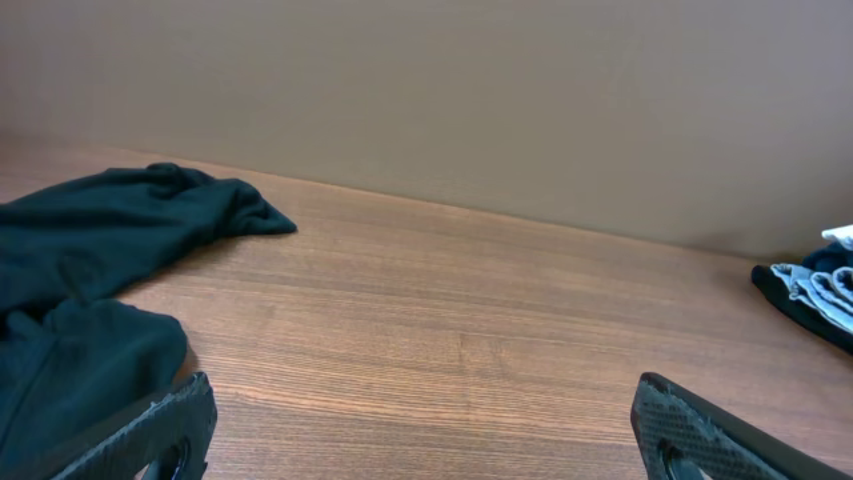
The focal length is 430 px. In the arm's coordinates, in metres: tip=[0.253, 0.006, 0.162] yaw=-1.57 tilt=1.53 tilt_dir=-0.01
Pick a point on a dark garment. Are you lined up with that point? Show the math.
Dark garment: pixel (93, 352)
Going straight down, the gripper lands: below the picture
Gap right in the picture ≈ -0.180 m
Gap up in the picture ≈ 0.134 m
Picture right, in the arm's axes = (cos(yaw), sin(yaw)) = (cos(-1.57), sin(-1.57)) = (0.001, -1.000)
Picture up, in the arm's axes = (-sin(yaw), cos(yaw)) = (1.000, 0.001)
Move = gap right × picture right + gap up × picture up = -0.180 × (0.001, -1.000) + 0.134 × (1.000, 0.001) = (0.134, 0.180) m
New position = tip + move = (0.253, 0.006) + (0.134, 0.180) = (0.387, 0.186) m
Length of the move = √(0.134² + 0.180²) = 0.224 m
Lined up (within 0.02 m)? 0.224 ≥ 0.02, so no
